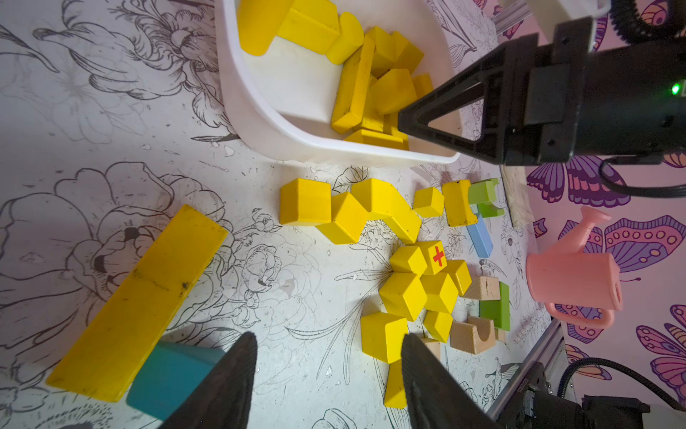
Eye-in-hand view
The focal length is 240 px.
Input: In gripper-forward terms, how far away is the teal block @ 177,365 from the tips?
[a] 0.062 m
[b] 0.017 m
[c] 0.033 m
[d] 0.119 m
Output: b
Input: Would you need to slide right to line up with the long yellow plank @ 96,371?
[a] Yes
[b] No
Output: b
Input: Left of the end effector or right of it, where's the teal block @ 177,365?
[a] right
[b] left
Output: b
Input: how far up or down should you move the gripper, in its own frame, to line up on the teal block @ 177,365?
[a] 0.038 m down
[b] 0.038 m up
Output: a
